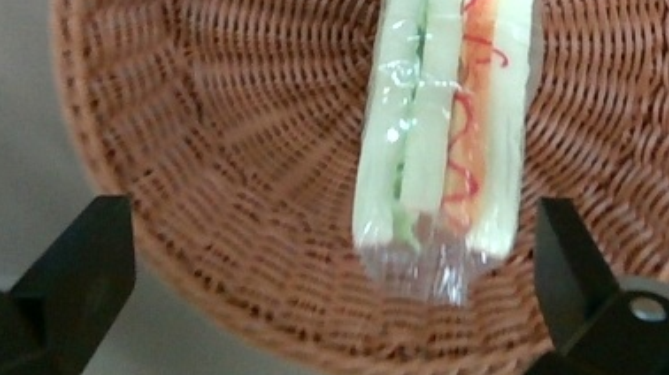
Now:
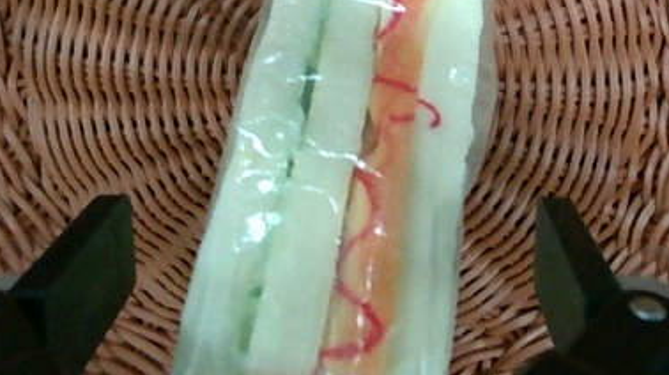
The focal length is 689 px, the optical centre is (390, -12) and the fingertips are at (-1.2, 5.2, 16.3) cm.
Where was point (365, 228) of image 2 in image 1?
[464, 127]
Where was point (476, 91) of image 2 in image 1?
[531, 43]
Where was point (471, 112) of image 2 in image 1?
[528, 57]
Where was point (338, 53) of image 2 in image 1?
[439, 21]
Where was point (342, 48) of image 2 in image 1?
[441, 17]
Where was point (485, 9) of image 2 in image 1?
out of view
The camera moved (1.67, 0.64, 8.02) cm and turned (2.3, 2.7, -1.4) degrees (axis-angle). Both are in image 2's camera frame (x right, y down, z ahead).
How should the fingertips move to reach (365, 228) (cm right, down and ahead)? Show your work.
Match in image 1: (464, 127)
Lens distortion: small
Corrected for the turn = (464, 127) rotated by (-2.3, -2.7, 1.4) degrees = (428, 157)
Shift in y = 157 - 228 = -71 px
Pixels from centre = 157 - (-12) = 169 px
Depth = (focal length * move down - pixels from centre * move ahead) / shift = (689 * 0.64 - 169 * 8.02) / (-71) = (440.96 - 1355.38) / (-71) = -914.42 / (-71) = 12.9 cm
Right of the camera = (x - centre x) * depth / focal length = (365 - 390) * 12.9 / 689 = -0.5 cm
Down from the camera = (y - centre y) * depth / focal length = (228 - (-12)) * 12.9 / 689 = 4.5 cm
Offset = (right, down, depth) - fingertips = (-0.5, 4.5, 12.9) - (-1.2, 5.2, 16.3) = (0.7, -0.7, -3.4) cm
Is that point where the fingertips would close? maybe
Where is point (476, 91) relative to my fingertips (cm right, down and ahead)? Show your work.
Match in image 1: (531, 43)
Lens distortion: small
Corrected for the turn = (531, 43) rotated by (-2.3, -2.7, 1.4) degrees = (496, 73)
Shift in x = 496 - 476 = 20 px
Pixels from centre = 496 - 390 = 106 px
Depth = (focal length * move right - pixels from centre * move ahead) / shift = (689 * 1.67 - 106 * 8.02) / 20 = (1150.63 - 850.12) / 20 = 300.51 / 20 = 15.0 cm
Right of the camera = (x - centre x) * depth / focal length = (476 - 390) * 15.0 / 689 = 1.9 cm
Down from the camera = (y - centre y) * depth / focal length = (91 - (-12)) * 15.0 / 689 = 2.2 cm
Offset = (right, down, depth) - fingertips = (1.9, 2.2, 15.0) - (-1.2, 5.2, 16.3) = (3.1, -3.0, -1.3) cm
Is that point where the fingertips would close? no
